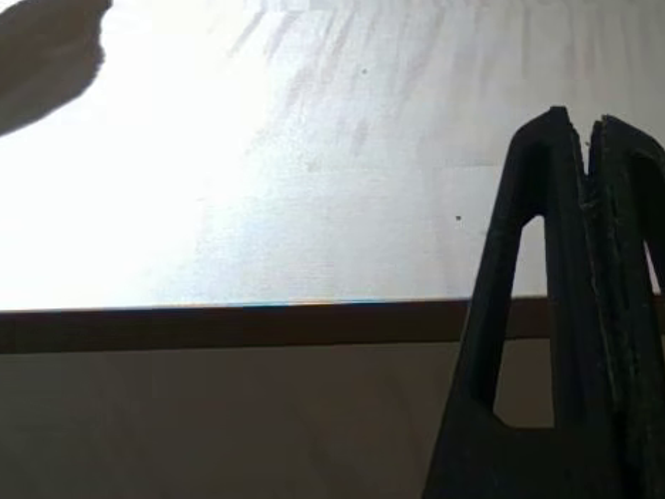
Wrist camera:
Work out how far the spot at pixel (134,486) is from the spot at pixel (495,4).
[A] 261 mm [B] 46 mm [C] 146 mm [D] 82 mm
A

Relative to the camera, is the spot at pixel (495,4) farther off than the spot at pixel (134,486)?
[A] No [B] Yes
B

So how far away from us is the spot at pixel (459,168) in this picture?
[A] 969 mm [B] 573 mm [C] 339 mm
C

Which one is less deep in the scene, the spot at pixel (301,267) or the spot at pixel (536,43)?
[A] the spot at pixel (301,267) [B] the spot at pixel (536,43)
A

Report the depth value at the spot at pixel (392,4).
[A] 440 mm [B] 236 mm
A

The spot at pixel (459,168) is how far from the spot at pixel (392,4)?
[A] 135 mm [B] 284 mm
A

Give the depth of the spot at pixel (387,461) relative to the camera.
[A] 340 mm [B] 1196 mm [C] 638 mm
A

